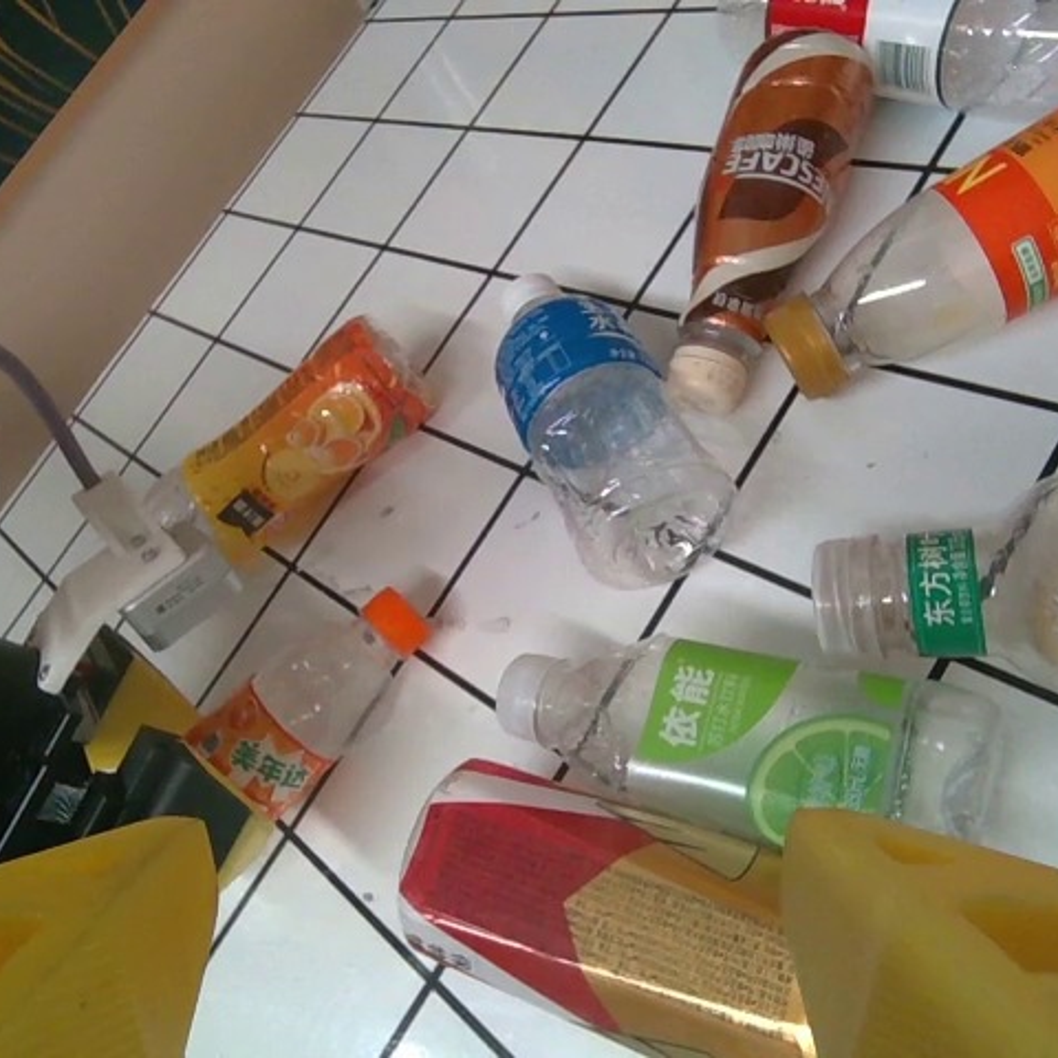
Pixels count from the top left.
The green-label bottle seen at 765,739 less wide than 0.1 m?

yes

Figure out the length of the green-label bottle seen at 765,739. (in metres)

around 0.160 m

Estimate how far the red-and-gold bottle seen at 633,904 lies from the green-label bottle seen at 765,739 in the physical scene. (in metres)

around 0.061 m

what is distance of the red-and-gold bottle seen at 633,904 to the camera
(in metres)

around 0.245 m

